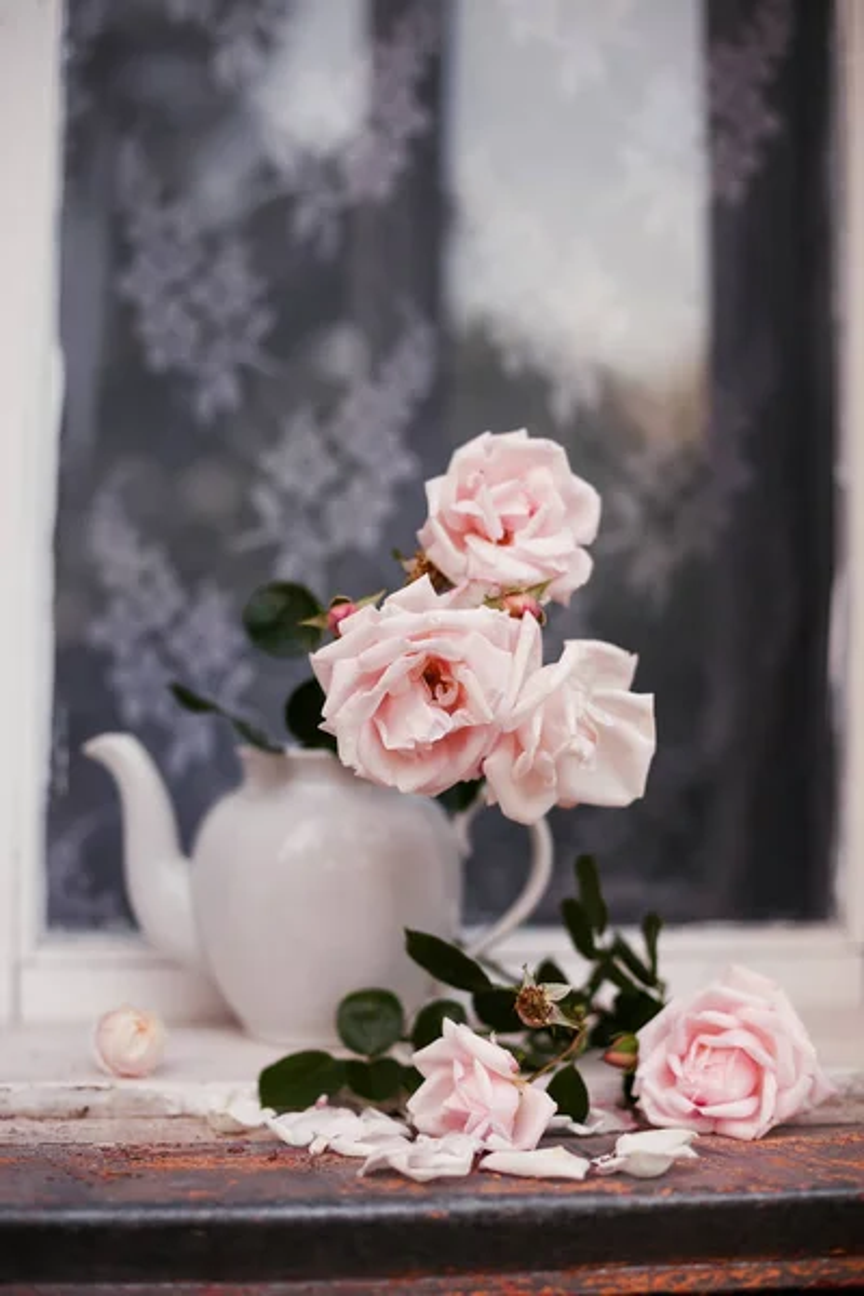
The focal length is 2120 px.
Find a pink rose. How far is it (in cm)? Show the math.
Location: (422, 687)
Edges: (340, 754), (532, 618)
Span in the image = √((532 − 340)² + (754 − 618)²) = 235 px
Actual span ≈ 8.3 cm
Depth = focal length × actual span / span in the image = 2120 × 8.3 / 235 = 74.9 cm
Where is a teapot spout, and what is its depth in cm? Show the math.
Location: (152, 849)
Edges: (117, 735), (186, 964)
Span in the image = √((186 − 117)² + (964 − 735)²) = 239 px
Actual span ≈ 10.6 cm
Depth = focal length × actual span / span in the image = 2120 × 10.6 / 239 = 94.0 cm
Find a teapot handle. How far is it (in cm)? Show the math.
Location: (530, 884)
Edges: (495, 945), (532, 824)
Span in the image = √((532 − 495)² + (945 − 824)²) = 127 px
Actual span ≈ 5.5 cm
Depth = focal length × actual span / span in the image = 2120 × 5.5 / 127 = 91.8 cm
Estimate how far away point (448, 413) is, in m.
1.057
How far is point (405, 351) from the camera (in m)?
1.056
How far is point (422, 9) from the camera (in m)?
1.056
